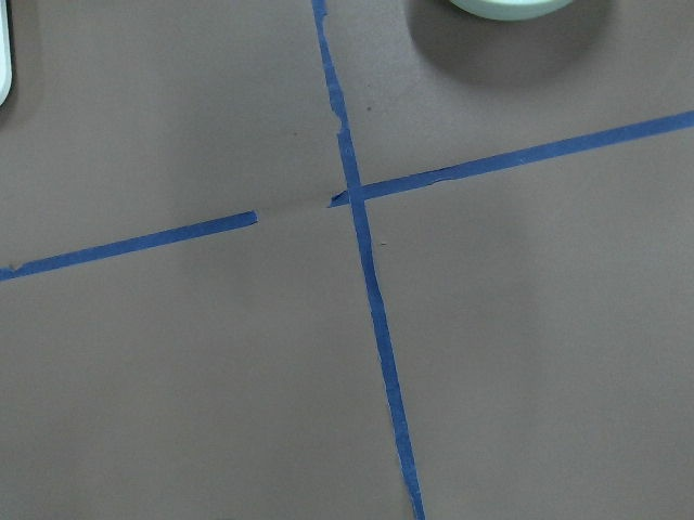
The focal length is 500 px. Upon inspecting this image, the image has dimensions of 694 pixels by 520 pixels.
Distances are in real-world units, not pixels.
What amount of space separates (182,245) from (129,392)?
0.112 metres

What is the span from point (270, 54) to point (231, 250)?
0.476 feet

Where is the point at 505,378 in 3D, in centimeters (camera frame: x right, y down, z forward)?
(10.2, 7.8, 32.6)

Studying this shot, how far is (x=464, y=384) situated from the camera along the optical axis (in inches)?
12.98

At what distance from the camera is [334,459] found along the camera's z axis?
0.337 metres

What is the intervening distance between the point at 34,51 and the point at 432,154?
319mm

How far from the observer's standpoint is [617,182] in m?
0.325

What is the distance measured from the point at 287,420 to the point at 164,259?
0.145m

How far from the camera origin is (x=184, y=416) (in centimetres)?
35.3

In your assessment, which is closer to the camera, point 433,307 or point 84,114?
point 433,307

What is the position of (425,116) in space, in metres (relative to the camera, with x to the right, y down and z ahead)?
(0.053, -0.098, 0.345)

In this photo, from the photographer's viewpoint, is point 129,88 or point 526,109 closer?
point 526,109

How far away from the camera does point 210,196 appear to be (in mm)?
362

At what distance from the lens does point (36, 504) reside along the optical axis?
0.363m

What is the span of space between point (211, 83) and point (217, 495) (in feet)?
0.962

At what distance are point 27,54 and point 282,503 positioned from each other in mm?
389

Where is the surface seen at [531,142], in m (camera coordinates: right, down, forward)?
(0.122, -0.077, 0.335)

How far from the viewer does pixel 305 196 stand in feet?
1.156

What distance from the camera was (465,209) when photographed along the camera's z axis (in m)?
0.337

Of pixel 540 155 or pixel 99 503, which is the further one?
pixel 99 503

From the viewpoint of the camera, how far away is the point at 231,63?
14.45 inches
